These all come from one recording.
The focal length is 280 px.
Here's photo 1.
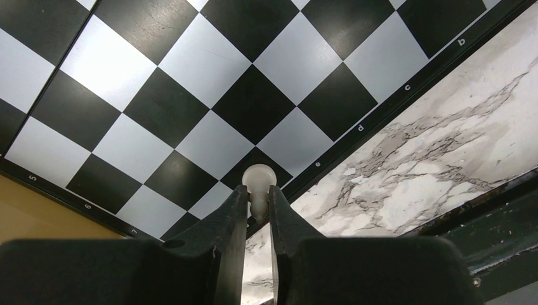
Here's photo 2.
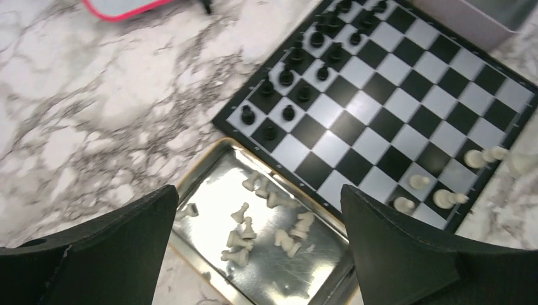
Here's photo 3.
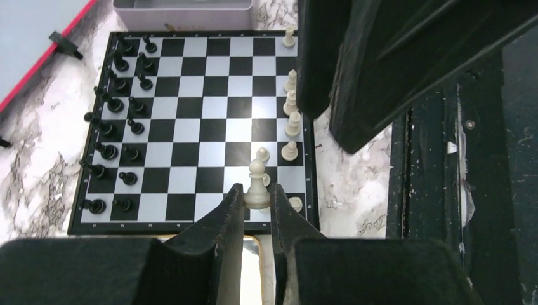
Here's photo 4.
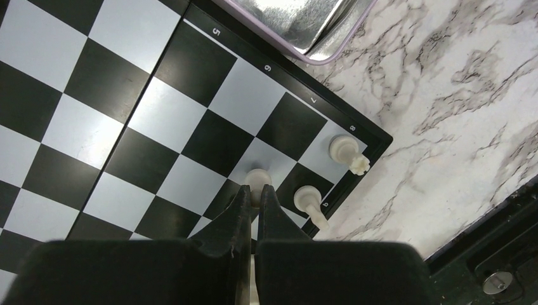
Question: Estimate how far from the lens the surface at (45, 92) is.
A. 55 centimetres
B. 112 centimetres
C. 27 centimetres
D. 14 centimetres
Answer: D

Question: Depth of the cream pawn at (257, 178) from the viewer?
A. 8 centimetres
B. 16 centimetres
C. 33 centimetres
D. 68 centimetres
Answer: B

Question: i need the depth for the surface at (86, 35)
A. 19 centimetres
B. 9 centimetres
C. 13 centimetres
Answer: C

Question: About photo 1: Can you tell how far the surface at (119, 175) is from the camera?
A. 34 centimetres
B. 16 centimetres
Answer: B

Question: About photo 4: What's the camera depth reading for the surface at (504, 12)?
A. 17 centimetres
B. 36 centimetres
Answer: A

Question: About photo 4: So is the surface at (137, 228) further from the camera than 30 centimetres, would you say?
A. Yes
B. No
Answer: B

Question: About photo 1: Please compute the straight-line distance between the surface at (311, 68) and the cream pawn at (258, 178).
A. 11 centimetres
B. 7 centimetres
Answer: B

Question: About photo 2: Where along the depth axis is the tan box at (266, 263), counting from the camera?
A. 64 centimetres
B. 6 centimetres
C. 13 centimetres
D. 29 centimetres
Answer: D

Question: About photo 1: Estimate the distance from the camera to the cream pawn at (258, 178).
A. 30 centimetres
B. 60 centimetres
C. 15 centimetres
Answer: C

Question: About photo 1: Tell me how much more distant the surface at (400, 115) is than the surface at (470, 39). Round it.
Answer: 4 centimetres

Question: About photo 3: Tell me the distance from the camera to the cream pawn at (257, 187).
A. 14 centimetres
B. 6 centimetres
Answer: A

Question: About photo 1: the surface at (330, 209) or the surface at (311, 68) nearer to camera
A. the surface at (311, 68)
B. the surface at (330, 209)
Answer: A

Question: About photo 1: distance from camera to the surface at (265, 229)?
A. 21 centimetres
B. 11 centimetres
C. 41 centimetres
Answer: A

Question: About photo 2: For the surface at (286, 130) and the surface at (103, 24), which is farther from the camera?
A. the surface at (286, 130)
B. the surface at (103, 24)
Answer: B

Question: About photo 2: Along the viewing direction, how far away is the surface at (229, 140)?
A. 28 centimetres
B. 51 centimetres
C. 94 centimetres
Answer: A

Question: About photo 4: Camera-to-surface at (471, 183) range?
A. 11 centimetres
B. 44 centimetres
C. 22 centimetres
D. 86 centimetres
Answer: C

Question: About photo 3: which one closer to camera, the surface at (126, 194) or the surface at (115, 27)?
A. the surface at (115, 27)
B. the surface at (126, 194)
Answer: B

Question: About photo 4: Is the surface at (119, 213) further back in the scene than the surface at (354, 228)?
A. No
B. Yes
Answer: A

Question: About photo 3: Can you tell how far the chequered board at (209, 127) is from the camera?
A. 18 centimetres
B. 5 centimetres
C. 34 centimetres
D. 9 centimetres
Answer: C

